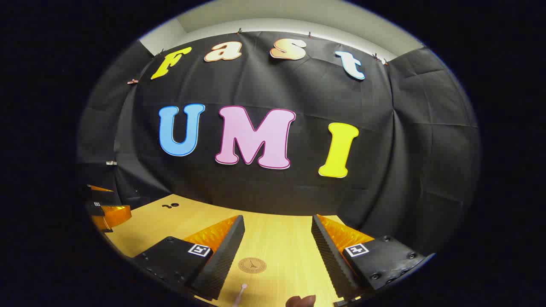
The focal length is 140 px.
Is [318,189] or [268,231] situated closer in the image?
[268,231]

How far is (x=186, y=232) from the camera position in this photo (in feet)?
1.312

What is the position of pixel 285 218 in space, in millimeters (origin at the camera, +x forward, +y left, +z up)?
(668, -63, -375)

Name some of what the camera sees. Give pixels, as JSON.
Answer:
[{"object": "round tan coaster", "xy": [252, 265]}]

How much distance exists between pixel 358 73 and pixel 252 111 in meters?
0.750

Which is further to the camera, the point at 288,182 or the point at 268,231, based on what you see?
the point at 288,182

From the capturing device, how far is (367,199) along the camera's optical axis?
655mm

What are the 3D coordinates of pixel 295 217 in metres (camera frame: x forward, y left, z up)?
(0.678, -0.118, -0.377)

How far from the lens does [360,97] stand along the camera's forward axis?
1.969ft

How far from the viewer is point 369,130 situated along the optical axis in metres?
0.615

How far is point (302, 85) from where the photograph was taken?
0.594 meters

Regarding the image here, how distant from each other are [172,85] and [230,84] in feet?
1.343

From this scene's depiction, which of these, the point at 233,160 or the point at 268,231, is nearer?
the point at 268,231

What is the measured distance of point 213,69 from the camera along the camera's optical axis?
1.852ft

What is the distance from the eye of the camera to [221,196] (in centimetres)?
68.6

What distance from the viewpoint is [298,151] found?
63.3 cm

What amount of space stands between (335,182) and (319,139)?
27.1 cm

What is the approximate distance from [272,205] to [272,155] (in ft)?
1.002
